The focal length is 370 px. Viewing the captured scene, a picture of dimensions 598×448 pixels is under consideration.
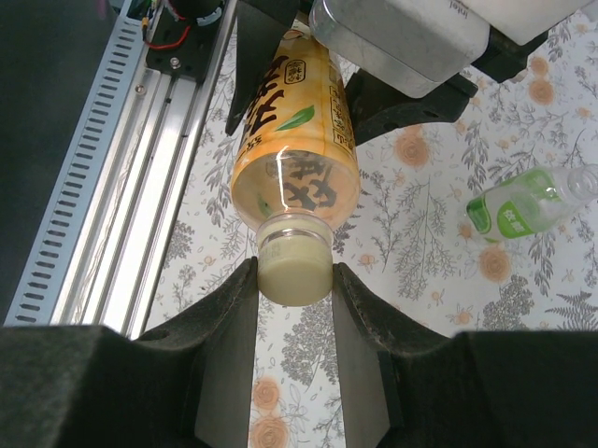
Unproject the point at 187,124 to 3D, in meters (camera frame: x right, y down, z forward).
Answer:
(-0.134, -0.116, 0.433)

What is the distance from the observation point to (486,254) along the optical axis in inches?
17.63

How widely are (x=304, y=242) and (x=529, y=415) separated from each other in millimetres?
111

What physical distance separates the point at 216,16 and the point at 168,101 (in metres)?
0.12

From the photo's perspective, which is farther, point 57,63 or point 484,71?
point 57,63

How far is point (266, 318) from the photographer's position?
0.40 metres

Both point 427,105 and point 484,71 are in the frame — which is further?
point 427,105

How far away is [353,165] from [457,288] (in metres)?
0.33

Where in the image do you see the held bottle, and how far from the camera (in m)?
(297, 182), 0.155 m

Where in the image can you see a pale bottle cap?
(296, 271)

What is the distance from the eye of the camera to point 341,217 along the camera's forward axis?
0.17 meters

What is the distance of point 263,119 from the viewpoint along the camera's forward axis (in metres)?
0.17

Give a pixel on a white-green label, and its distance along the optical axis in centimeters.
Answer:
[528,203], 34.6 centimeters

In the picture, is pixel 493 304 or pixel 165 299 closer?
pixel 165 299

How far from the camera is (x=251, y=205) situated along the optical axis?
0.16 m

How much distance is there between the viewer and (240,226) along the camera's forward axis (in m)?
0.41

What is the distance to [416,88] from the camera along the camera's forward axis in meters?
0.10

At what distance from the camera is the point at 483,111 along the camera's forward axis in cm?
49.0

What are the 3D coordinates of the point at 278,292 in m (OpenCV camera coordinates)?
(-0.008, 0.027, 0.141)

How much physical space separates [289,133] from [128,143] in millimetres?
324
